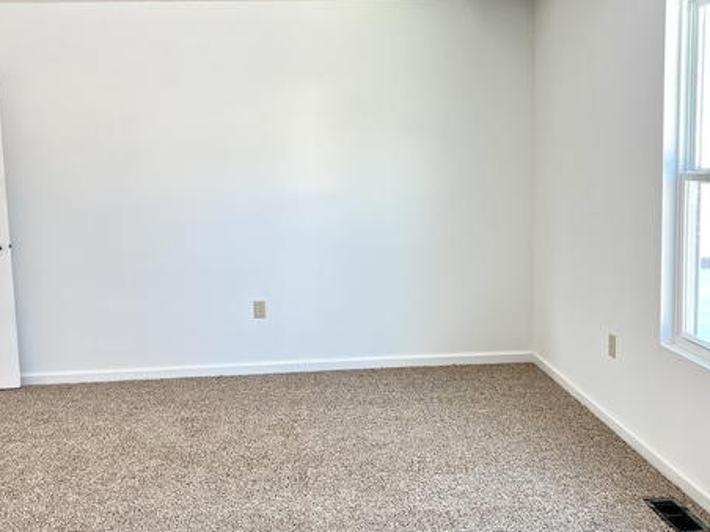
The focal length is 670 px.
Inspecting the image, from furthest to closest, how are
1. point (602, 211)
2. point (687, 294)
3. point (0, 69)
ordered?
point (0, 69) > point (602, 211) > point (687, 294)

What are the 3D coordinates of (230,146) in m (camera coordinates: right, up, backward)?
(-0.80, 0.76, -4.27)

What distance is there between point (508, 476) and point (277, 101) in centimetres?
264

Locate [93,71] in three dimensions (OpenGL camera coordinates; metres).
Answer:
(-1.62, 1.21, -4.13)

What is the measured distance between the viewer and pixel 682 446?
2.77 meters

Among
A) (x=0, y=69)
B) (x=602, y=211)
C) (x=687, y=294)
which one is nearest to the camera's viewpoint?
(x=687, y=294)

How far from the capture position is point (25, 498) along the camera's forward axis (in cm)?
278

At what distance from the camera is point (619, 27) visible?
3.16 metres

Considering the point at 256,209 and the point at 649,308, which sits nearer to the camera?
the point at 649,308

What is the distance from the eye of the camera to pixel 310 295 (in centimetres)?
443

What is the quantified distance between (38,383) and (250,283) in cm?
149

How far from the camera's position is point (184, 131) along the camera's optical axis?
423 centimetres

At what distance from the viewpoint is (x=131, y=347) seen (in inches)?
172

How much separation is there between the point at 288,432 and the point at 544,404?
1.43 meters

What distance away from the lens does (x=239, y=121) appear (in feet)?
14.0

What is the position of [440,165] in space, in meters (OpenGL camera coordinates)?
(0.56, 0.66, -4.40)

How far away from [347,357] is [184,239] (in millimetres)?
1318

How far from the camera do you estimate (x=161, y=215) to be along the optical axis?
428cm

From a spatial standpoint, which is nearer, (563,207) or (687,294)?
(687,294)

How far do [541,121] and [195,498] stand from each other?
3.02m

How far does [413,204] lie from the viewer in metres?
4.42

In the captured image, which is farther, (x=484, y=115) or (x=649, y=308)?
(x=484, y=115)

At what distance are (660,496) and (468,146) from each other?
245cm
